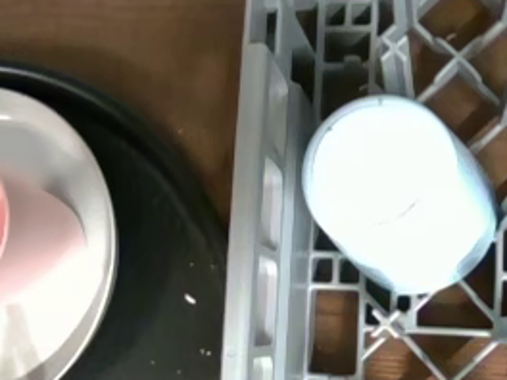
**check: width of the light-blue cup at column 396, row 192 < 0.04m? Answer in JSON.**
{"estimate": false}

